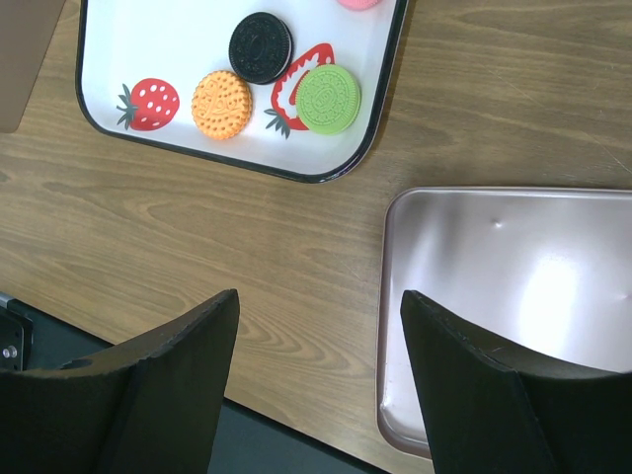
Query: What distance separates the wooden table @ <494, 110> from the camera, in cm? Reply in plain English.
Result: 23.2 cm from the camera.
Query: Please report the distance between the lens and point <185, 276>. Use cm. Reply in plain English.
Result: Somewhere near 33.2 cm.
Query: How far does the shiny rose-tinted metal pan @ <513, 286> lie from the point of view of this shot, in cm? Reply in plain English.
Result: Looks like 24.0 cm.
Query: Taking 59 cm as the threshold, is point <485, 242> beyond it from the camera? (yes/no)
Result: No
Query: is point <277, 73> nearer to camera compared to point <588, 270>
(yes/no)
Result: No
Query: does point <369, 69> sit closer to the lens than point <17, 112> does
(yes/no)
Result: Yes
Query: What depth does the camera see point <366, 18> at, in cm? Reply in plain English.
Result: Looks like 24.9 cm.
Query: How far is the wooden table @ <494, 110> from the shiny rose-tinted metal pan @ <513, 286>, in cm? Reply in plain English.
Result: Roughly 10.9 cm.
